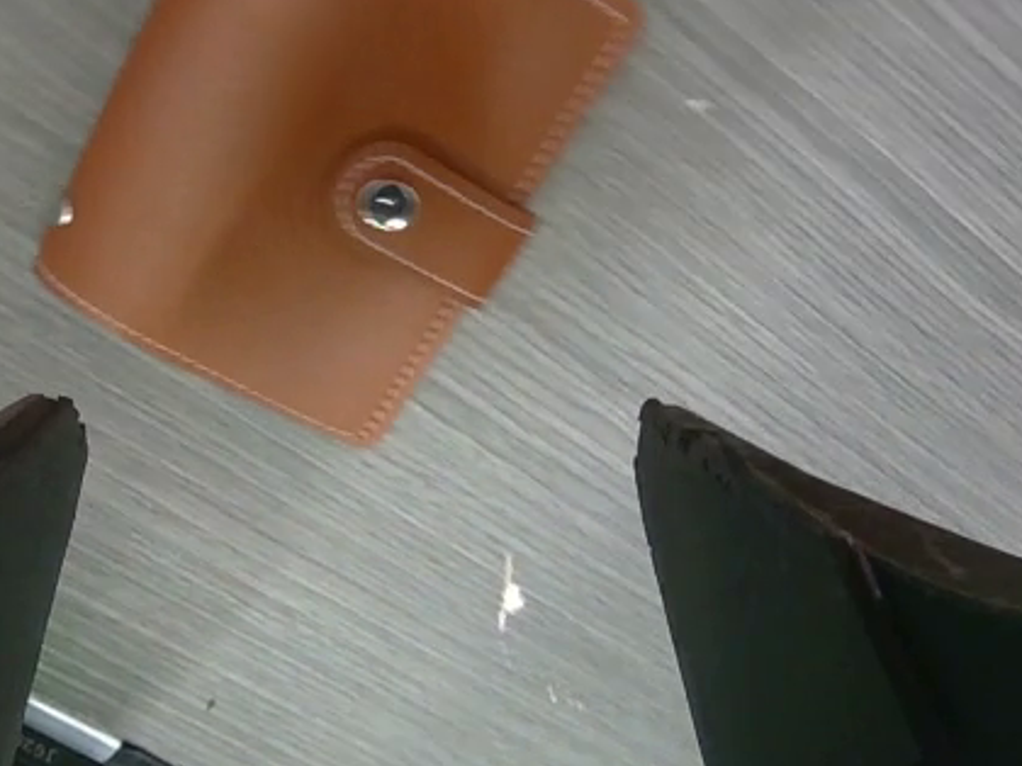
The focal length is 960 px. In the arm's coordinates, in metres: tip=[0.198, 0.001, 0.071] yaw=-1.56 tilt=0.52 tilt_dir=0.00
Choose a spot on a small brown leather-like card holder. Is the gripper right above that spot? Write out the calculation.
Small brown leather-like card holder: pixel (366, 62)
Where the gripper would land: (356, 326)
Error right in the picture: about 0.002 m
Error up in the picture: about 0.051 m
Picture right, in the arm's axes = (cos(yaw), sin(yaw)) = (cos(-1.56), sin(-1.56)) = (0.011, -1.000)
Picture up, in the arm's axes = (-sin(yaw), cos(yaw)) = (1.000, 0.011)
Move = error right * picture right + error up * picture up = 0.002 * (0.011, -1.000) + 0.051 * (1.000, 0.011) = (0.051, -0.001) m
New position = tip + move = (0.198, 0.001) + (0.051, -0.001) = (0.249, 0.000) m
Length of the move = sqrt(0.051^2 + (-0.001)^2) = 0.051 m
Lined up (within 0.02 m)? 0.051 >= 0.02, so no
